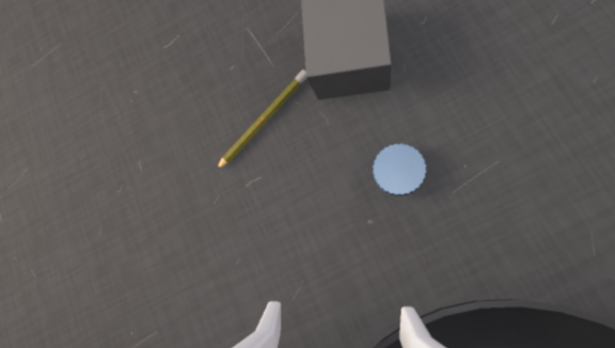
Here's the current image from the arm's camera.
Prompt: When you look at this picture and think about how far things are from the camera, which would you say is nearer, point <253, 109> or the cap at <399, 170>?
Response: cap at <399, 170>

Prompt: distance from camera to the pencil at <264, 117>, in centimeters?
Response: 26.2

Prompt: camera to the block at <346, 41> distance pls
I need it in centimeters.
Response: 22.1

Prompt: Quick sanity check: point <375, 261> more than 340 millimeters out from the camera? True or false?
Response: False

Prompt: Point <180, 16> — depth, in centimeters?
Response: 30.2

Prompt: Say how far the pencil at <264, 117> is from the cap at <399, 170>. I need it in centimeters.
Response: 10.6

